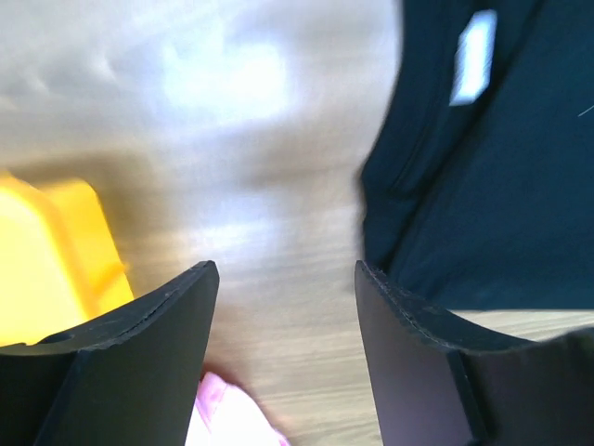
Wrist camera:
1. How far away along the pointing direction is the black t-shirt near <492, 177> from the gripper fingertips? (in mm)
59 millimeters
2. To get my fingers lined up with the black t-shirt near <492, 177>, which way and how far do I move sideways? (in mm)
Right by 108 millimeters
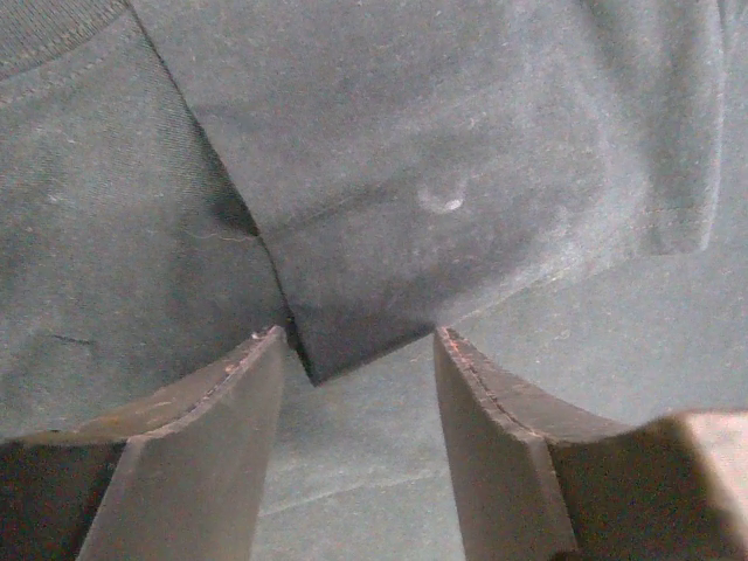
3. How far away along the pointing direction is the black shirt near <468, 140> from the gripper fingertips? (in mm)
54 millimeters
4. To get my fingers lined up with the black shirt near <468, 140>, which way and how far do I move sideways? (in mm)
Right by 37 millimeters
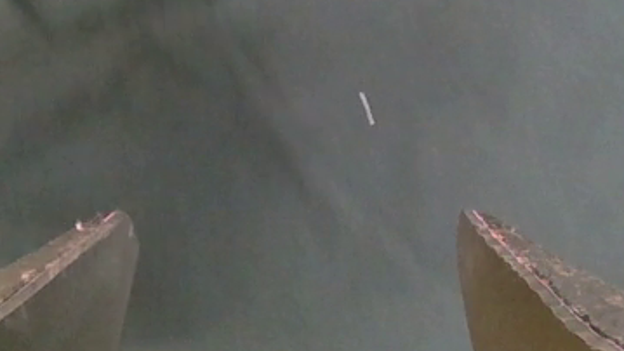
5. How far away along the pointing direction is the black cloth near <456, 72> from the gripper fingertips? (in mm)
71 millimeters
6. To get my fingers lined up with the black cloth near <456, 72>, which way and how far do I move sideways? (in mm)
Right by 48 millimeters
